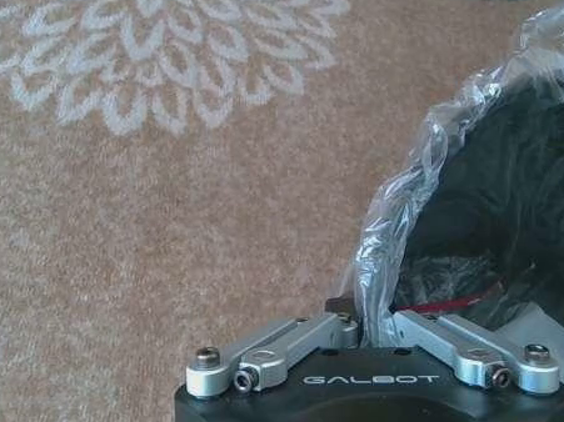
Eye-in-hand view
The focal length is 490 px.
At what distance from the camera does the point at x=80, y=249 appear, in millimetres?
418 mm or so.
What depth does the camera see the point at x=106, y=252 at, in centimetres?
Somewhere near 42.0 cm.
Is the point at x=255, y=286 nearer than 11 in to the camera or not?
No.
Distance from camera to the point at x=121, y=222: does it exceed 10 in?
Yes.
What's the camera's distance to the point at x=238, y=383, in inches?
5.4 in from the camera.
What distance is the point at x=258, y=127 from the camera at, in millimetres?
I'd say 496 mm.
